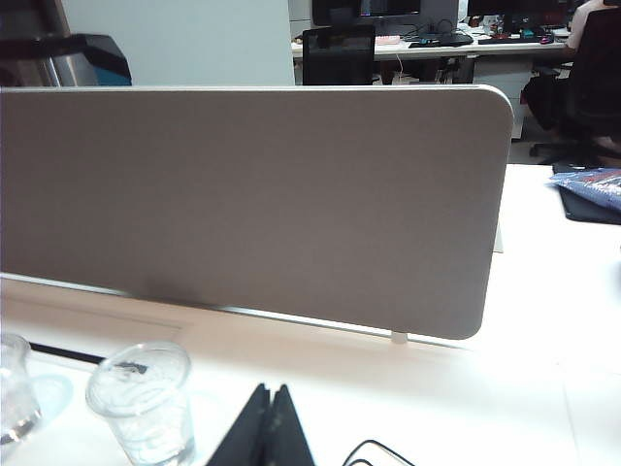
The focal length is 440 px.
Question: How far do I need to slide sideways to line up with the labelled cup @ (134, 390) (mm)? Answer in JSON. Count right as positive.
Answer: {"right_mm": -165}

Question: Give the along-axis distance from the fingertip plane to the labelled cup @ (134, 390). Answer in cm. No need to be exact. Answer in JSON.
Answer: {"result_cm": 21}

